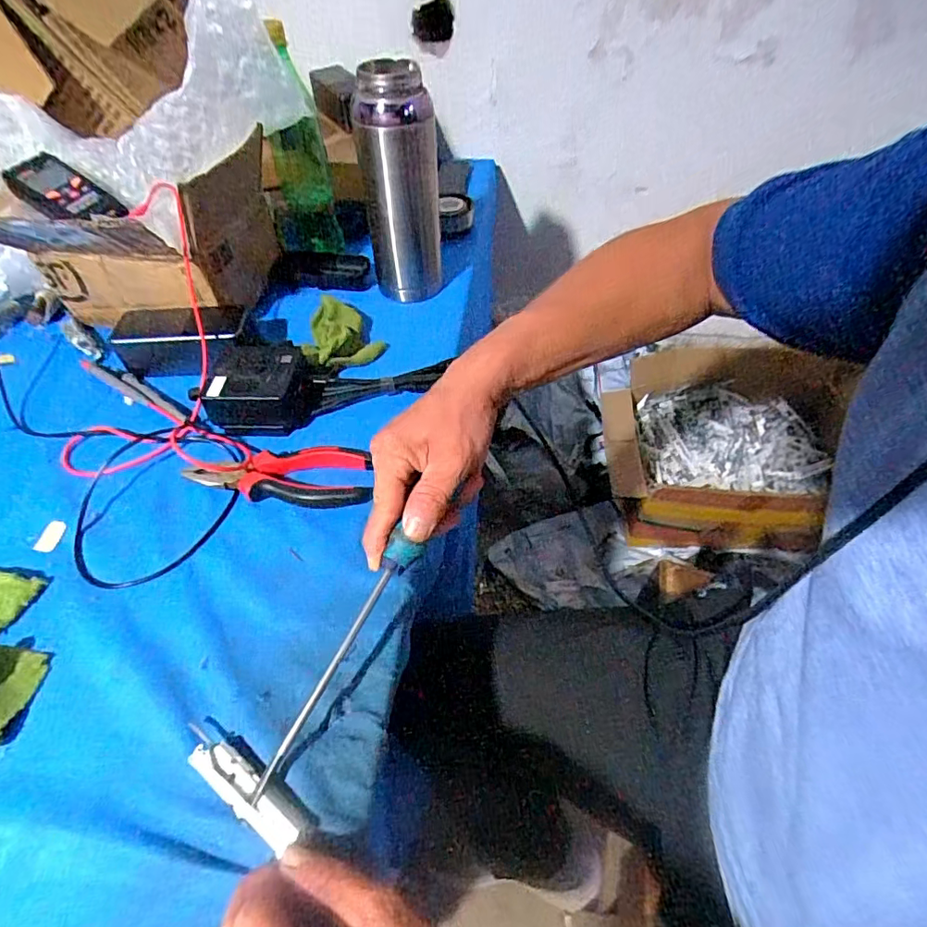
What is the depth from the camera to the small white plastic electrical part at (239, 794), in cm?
29.4
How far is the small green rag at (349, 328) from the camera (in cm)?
56.1
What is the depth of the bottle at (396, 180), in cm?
55.2
